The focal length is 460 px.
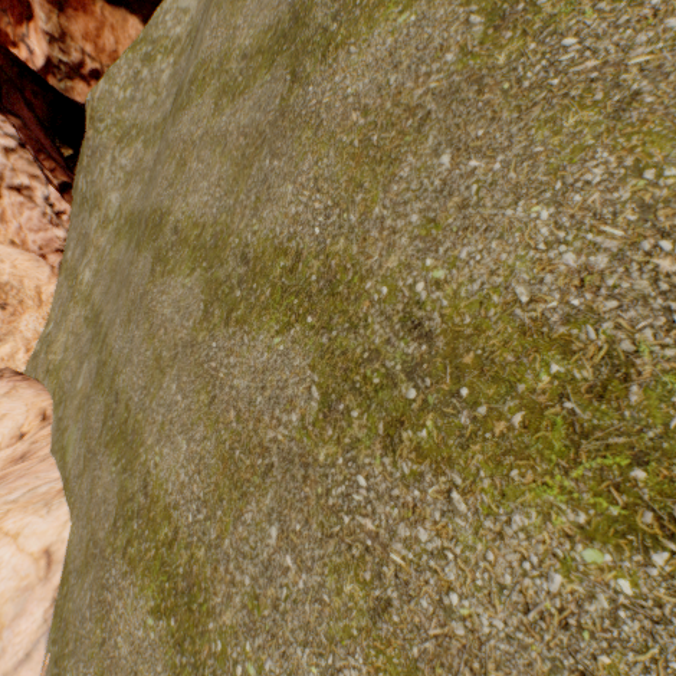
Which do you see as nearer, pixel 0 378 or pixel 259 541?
pixel 259 541

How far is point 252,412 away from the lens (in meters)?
4.27

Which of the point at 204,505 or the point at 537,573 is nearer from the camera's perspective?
the point at 537,573

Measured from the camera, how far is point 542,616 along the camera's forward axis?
84.1 inches

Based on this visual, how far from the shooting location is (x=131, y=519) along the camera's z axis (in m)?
5.56

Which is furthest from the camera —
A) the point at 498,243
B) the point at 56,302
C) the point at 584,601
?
the point at 56,302

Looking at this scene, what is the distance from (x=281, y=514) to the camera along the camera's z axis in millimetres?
3515

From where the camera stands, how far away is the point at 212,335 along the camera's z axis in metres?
5.58

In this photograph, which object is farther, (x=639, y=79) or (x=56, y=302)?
(x=56, y=302)

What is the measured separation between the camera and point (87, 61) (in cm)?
1935

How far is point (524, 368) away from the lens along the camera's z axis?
99.6 inches

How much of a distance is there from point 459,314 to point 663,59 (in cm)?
166

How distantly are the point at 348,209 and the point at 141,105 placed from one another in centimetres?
1670

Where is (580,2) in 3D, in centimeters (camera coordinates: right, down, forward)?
(152, -212, 311)

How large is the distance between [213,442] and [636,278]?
3834 mm

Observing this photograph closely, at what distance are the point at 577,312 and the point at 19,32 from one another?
27.8 m

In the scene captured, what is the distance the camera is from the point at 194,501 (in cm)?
451

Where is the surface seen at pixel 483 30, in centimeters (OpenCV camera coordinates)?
(107, -228, 360)

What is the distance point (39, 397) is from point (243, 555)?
15.8m

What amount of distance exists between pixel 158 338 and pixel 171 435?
2042 mm

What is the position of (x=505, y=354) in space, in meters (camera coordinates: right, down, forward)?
(0.92, 0.10, 2.63)

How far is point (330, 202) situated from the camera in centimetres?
443

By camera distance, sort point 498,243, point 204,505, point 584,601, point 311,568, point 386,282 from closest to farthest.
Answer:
point 584,601 < point 498,243 < point 311,568 < point 386,282 < point 204,505
